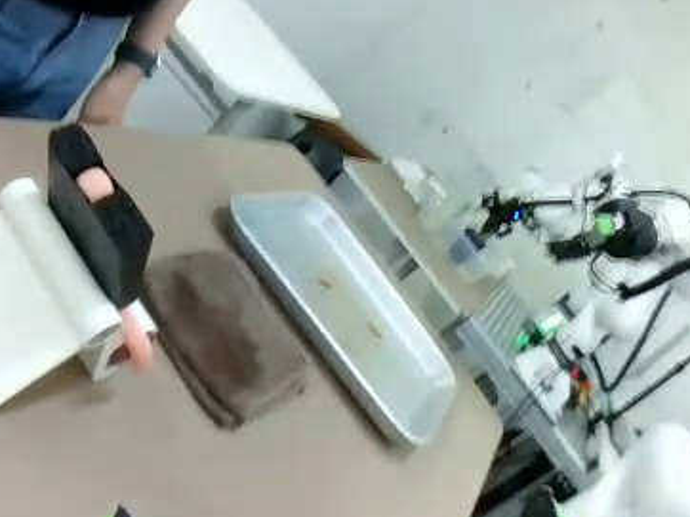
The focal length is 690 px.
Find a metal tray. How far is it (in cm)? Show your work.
Position in the image: (294, 237)
Edge pixels: (260, 195), (439, 424)
Apparent size = √((439 − 260)² + (424 − 195)²) = 291 px
Actual size ≈ 36.9 cm
Depth = focal length × actual size ÷ apparent size = 690 × 36.9 ÷ 291 = 87.5 cm
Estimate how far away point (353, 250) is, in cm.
101.4
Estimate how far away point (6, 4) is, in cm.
61.3
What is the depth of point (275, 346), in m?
0.671
